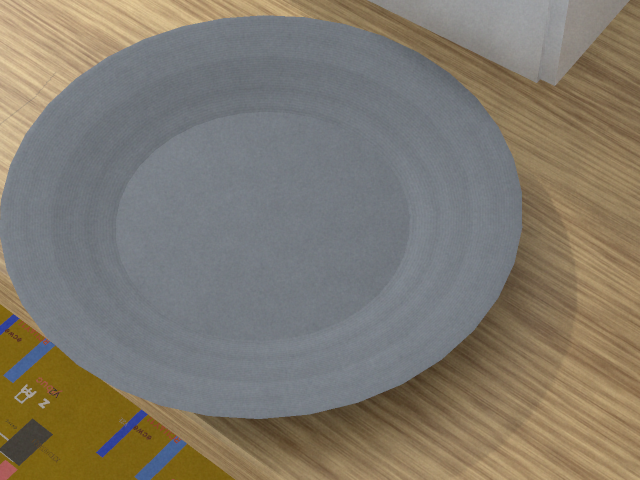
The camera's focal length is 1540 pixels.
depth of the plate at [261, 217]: 74 cm.
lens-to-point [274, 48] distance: 79 cm.
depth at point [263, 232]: 73 cm.
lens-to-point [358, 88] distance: 78 cm.
